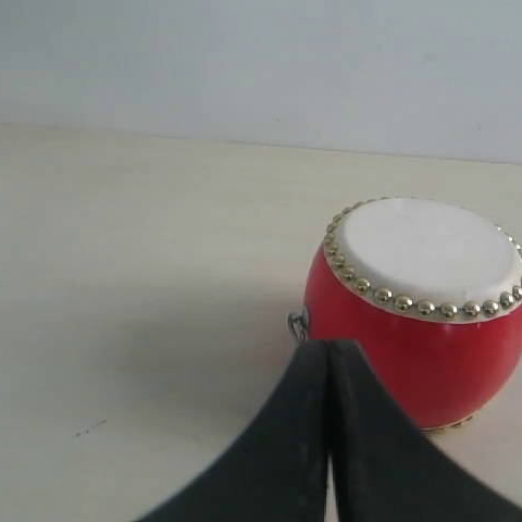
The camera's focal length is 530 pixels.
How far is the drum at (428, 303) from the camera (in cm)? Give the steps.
Actual size ~ 13.7 cm
Edge pixels: (328, 226), (514, 369)
Size in pixels = sqrt((514 - 328)**2 + (369 - 226)**2) = 235 px
Depth = focal length * actual size / size in pixels = 530 * 13.7 / 235 = 30.9 cm
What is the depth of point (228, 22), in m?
0.596
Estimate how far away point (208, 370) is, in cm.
35.6
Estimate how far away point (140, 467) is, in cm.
29.4
